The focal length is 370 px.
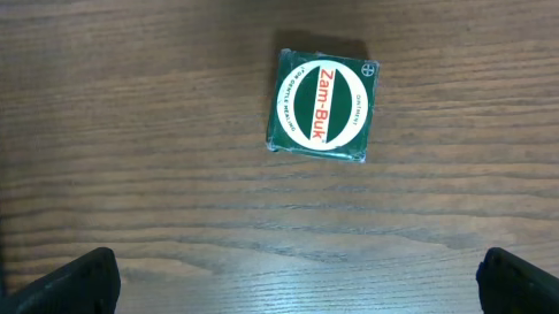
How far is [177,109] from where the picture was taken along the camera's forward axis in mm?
263

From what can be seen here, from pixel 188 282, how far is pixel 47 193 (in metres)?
0.119

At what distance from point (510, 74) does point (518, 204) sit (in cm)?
8.7

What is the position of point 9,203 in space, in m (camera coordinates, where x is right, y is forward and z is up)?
(-0.194, 0.276, -0.033)

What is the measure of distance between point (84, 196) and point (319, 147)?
0.561 feet

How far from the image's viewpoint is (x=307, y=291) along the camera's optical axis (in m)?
0.258

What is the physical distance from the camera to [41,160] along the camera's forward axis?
10.76 inches

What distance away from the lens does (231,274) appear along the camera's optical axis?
0.862 ft

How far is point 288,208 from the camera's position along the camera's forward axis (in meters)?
0.258

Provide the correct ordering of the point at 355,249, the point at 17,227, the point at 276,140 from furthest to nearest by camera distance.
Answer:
the point at 17,227, the point at 355,249, the point at 276,140

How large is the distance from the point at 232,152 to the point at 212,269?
82mm

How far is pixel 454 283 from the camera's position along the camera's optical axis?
0.816ft

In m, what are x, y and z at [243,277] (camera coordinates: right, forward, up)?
(-0.025, 0.262, -0.083)

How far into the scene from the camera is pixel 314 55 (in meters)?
0.228

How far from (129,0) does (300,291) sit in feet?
0.778

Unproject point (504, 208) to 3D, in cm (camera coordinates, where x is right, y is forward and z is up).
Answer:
(15.0, 24.4, -3.5)

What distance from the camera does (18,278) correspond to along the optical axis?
0.277 meters

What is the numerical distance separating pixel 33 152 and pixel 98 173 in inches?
1.99

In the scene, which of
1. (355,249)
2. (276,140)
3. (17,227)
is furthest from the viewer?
(17,227)

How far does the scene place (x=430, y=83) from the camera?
0.809 feet

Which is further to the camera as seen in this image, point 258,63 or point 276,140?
point 258,63

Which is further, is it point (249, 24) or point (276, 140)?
point (249, 24)
